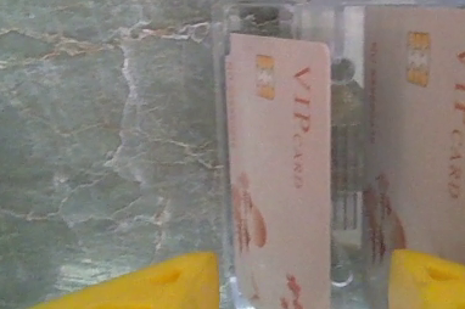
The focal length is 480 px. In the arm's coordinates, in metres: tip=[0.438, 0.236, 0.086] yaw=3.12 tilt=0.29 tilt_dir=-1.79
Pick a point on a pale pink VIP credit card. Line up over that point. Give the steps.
Pale pink VIP credit card: pixel (279, 195)
Spot straight below the gripper: (298, 225)
Error right in the image ≈ -0.004 m
Error up in the image ≈ 0.004 m
Image right, in the arm's axes = (cos(yaw), sin(yaw)) = (cos(3.12), sin(3.12)) = (-1.000, 0.022)
Image up, in the arm's axes = (-sin(yaw), cos(yaw)) = (-0.022, -1.000)
Move = error right × image right + error up × image up = -0.004 × (-1.000, 0.022) + 0.004 × (-0.022, -1.000) = (0.004, -0.004) m
Target = tip + move = (0.438, 0.236) + (0.004, -0.004) = (0.442, 0.232) m
Distance to move = √(0.004² + (-0.004)²) = 0.006 m
Lined up already (within 0.02 m)? 0.006 < 0.02, so yes
